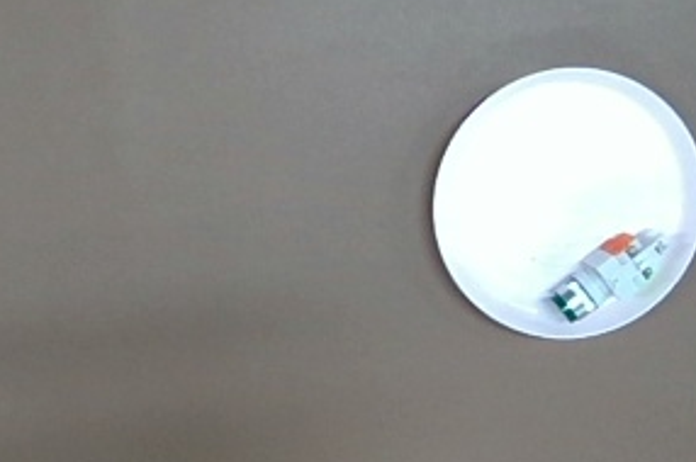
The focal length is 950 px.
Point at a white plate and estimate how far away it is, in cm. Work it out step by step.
Location: (570, 159)
Edge pixels: (569, 69), (569, 339)
Apparent span = 339 - 69 = 270 px
Actual span ≈ 18.4 cm
Depth = focal length × actual span / apparent span = 950 × 18.4 / 270 = 64.7 cm
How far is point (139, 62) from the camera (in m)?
0.653
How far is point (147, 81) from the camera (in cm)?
65.5
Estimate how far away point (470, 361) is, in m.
0.676
